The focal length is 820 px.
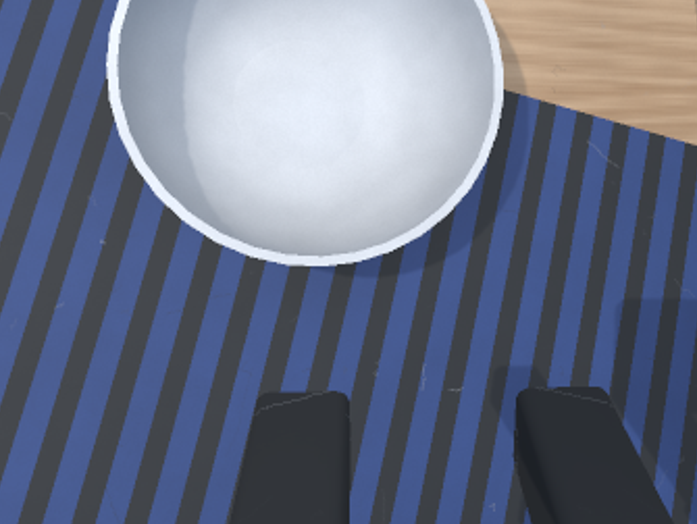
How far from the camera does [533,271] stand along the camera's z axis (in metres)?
0.31

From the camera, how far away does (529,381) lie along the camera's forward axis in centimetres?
30.7

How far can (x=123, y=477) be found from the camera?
0.28 m

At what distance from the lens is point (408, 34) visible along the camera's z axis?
0.956 feet

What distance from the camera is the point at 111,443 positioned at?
28.3 centimetres

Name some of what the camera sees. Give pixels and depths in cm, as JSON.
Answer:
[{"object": "bowl", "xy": [304, 75], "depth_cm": 29.7}]

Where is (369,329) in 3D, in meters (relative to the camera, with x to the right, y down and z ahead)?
(0.008, 0.024, 0.299)

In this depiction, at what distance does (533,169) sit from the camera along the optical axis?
0.31 metres

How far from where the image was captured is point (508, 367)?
306mm

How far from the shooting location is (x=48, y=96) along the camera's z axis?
0.939 ft
